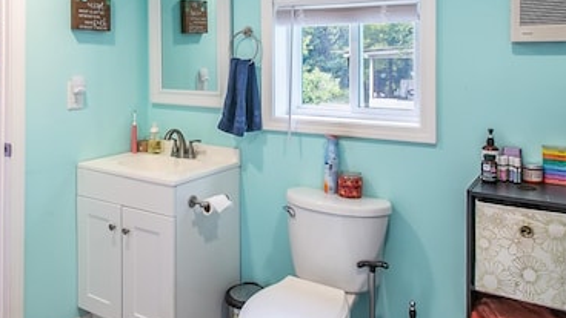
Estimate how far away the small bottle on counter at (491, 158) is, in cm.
183.7
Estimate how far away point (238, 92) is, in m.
2.443
